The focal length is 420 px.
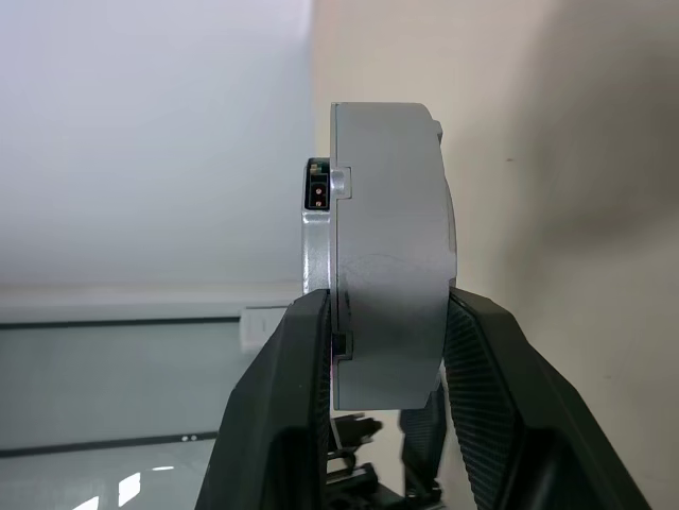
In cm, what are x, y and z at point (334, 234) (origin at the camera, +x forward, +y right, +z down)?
(9.3, 0.0, -0.5)

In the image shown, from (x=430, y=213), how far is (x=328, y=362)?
0.132 feet

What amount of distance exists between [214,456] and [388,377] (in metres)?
0.050

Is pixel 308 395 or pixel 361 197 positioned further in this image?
pixel 361 197

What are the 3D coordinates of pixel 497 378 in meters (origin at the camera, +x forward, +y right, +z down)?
(0.067, 0.026, 0.019)

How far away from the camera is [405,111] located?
112 mm

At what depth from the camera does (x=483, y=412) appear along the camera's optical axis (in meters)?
0.072

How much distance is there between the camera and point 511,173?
19.8cm

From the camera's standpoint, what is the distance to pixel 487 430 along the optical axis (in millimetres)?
71

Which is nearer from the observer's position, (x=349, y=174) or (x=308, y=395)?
(x=308, y=395)

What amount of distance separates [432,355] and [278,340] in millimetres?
40

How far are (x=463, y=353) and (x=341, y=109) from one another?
0.069 metres

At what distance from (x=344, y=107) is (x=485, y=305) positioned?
0.208 ft

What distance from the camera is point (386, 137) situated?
105mm

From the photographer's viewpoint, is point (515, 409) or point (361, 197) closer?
point (515, 409)

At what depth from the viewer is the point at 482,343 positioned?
7.3 cm

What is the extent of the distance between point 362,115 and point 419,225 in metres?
0.037

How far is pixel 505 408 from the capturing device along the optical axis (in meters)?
0.064

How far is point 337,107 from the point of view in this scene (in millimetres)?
113

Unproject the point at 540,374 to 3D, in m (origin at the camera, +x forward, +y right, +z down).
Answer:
(0.068, 0.033, 0.019)

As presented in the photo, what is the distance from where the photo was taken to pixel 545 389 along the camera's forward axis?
0.215 ft
